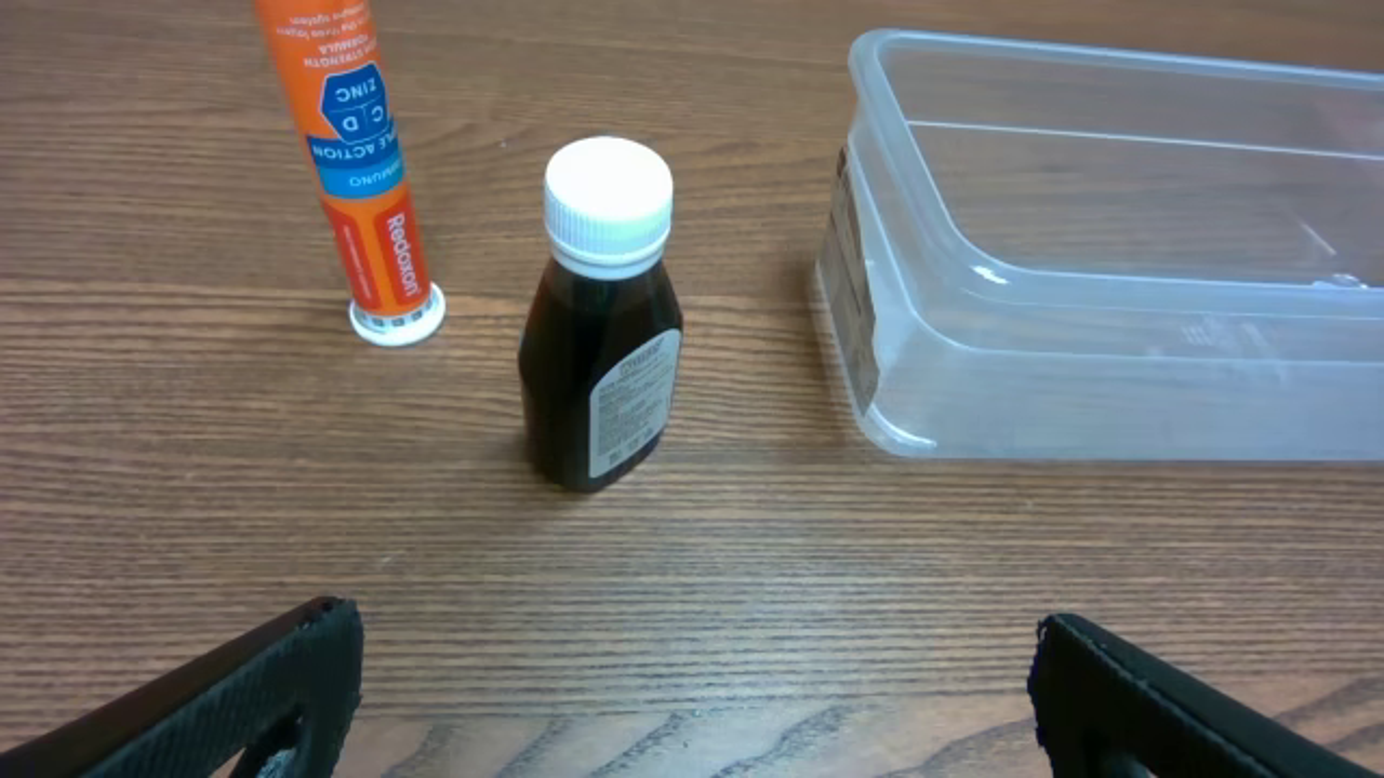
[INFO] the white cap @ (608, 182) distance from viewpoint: 16 cm
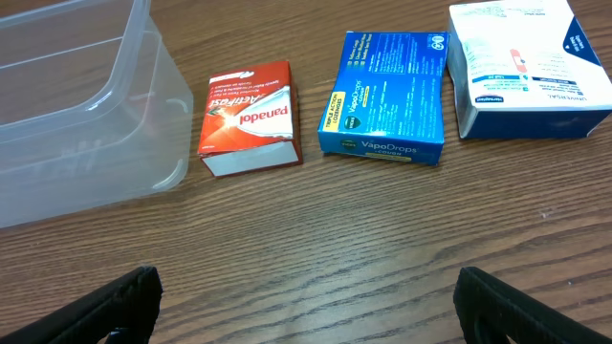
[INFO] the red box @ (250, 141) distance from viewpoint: 21 cm
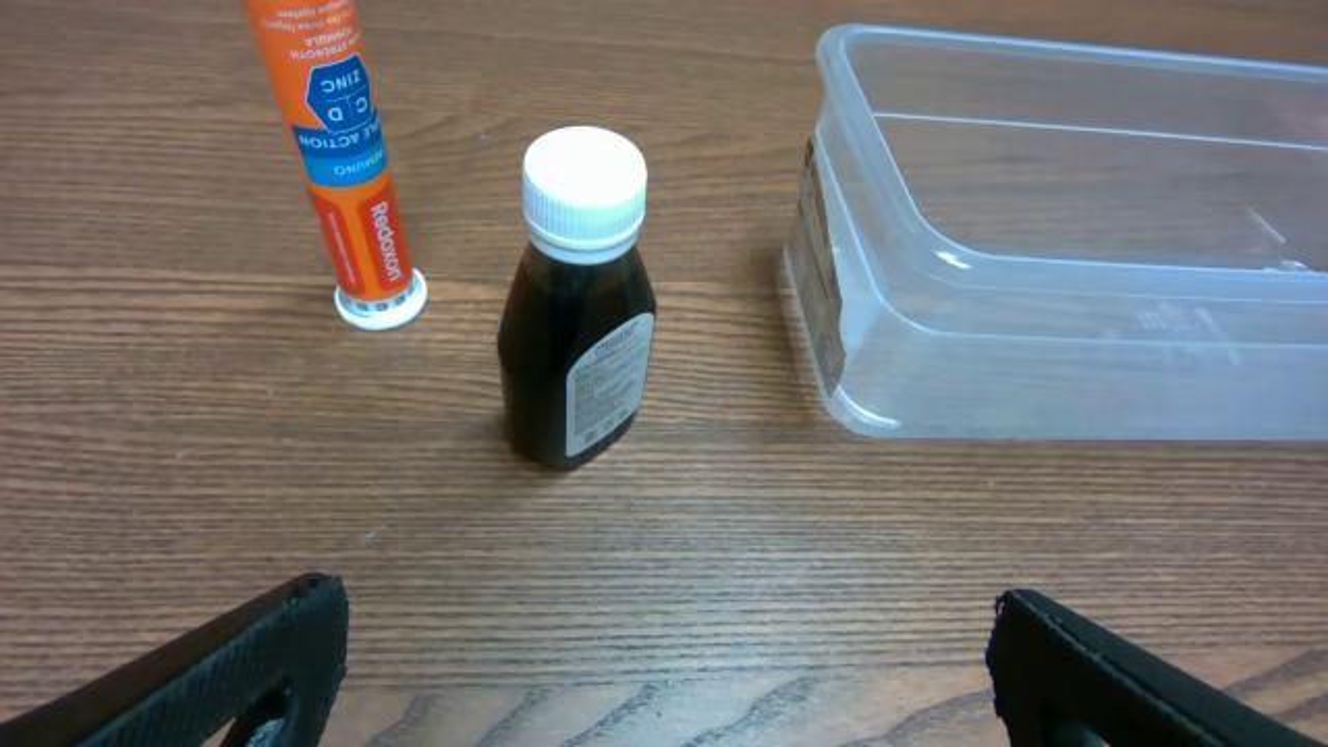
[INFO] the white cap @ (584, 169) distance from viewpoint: 16 cm
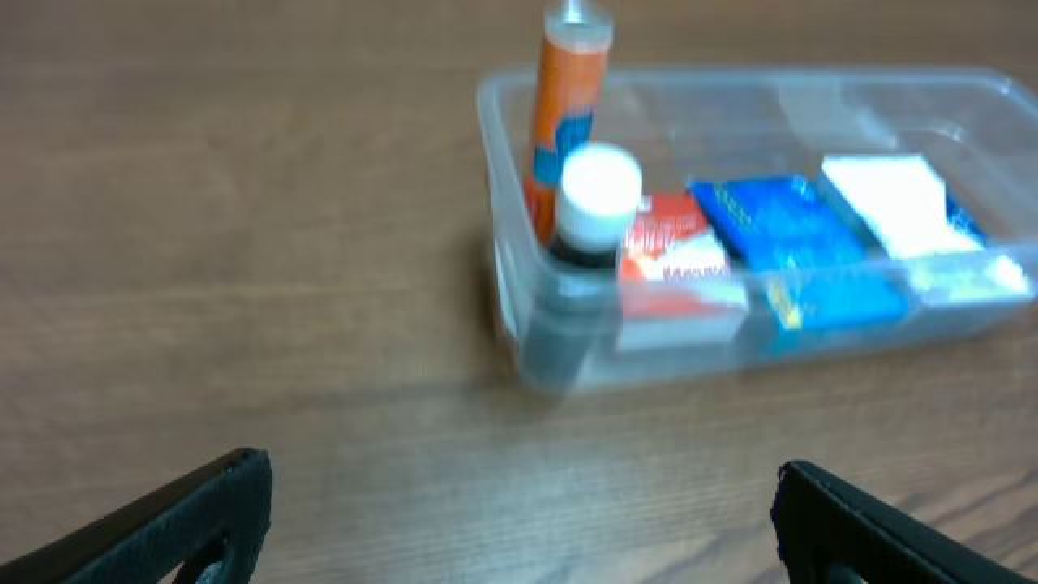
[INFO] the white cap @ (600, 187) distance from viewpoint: 18 cm
